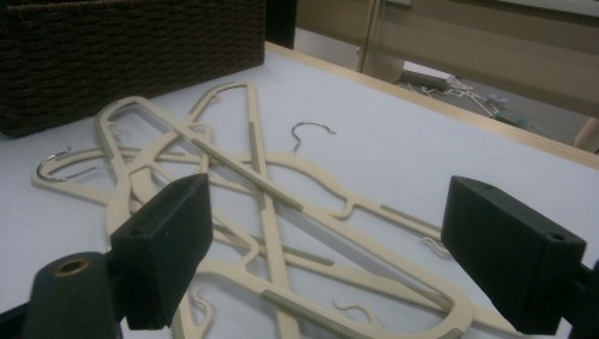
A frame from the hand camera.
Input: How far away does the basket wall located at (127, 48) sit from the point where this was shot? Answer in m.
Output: around 0.366 m
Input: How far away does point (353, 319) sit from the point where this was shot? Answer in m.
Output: around 0.196 m
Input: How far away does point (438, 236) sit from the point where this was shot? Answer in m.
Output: around 0.250 m
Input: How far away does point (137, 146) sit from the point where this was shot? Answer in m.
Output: around 0.328 m
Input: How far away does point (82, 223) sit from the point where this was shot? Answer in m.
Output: around 0.241 m
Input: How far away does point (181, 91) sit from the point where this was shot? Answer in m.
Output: around 0.441 m
